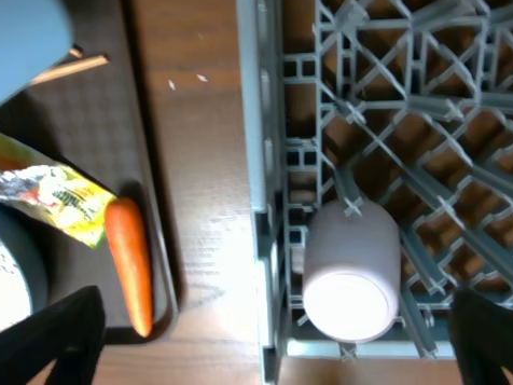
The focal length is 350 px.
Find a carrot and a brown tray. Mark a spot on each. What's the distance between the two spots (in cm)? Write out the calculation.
Carrot: pixel (125, 230), depth: about 29.1 cm
Brown tray: pixel (72, 115), depth: about 29.1 cm
Offset in the image plane: about 10.6 cm
Depth offset = 29.1 - 29.1 = 0.0 cm
Straight-line distance = sqrt(offset in the image plane^2 + depth offset^2) = sqrt(10.6^2 + 0.0^2) = 10.6 cm
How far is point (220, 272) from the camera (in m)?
0.329
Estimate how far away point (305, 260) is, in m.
0.229
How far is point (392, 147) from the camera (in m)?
0.280
